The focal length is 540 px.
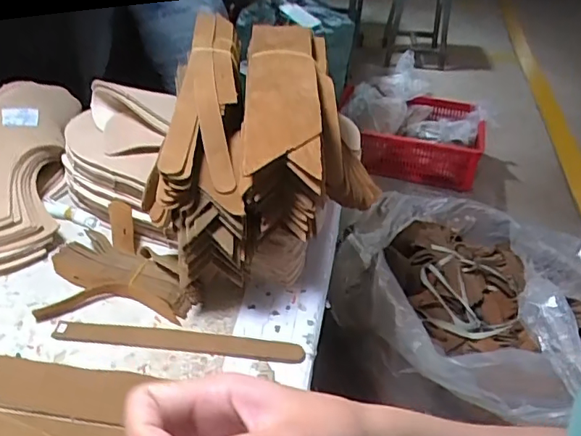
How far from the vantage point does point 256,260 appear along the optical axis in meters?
0.46

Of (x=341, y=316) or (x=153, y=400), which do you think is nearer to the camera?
(x=153, y=400)

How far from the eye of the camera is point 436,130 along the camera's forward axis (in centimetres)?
216.4

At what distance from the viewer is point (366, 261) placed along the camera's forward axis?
704mm

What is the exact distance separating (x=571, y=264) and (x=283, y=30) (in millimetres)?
435

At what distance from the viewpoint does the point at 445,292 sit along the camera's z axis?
31.21 inches

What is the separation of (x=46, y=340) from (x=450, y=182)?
1902 millimetres

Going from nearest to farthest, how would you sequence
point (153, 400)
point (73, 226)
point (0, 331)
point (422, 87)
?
point (153, 400) < point (0, 331) < point (73, 226) < point (422, 87)

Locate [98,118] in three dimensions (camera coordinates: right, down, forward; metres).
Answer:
(-0.190, -0.098, 0.529)

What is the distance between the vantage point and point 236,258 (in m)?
0.39

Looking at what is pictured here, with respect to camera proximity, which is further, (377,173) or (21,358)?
(377,173)

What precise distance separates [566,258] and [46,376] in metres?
0.57

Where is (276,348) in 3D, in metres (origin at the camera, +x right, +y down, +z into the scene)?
(-0.011, 0.100, 0.414)

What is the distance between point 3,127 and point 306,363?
14.98 inches

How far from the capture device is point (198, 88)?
395 mm

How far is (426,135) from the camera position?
215.2 cm

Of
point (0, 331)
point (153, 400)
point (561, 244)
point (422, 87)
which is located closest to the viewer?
point (153, 400)

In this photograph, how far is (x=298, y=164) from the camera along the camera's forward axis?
1.199 ft

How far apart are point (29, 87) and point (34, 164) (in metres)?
0.16

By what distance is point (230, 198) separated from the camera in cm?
36.9

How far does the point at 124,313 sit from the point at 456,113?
2050mm

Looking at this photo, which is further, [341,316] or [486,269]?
[486,269]

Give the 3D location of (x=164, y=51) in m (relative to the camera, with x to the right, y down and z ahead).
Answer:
(-0.574, -0.759, 2.439)
